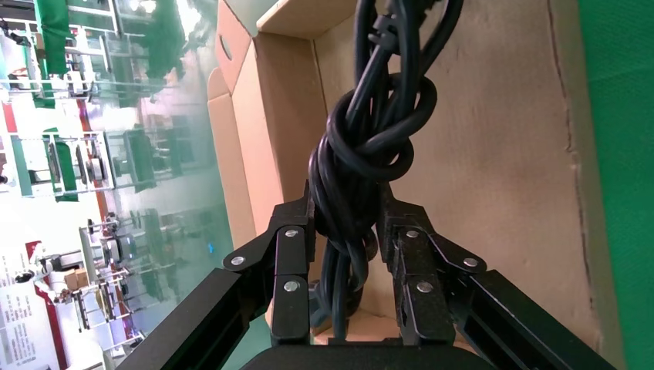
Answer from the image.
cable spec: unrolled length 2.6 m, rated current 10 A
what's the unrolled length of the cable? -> 2.6 m
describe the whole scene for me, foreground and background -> A black two-finger gripper is holding a bundled, knotted black cable over an open cardboard box. The box sits by green material on the right. On the left, turned sideways, is a bright workspace with a shiny green floor, metal frames and assorted equipment.
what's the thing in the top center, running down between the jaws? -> It's a black cable, looped and tied into a bundle.
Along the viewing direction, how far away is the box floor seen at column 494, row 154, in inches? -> Roughly 7.7 inches.
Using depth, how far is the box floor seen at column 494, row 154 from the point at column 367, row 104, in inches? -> They're about 4.2 inches apart.
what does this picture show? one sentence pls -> A wrist-camera view of a black gripper grasping a tied-up black cord above an open cardboard box, with a workshop-like room behind.
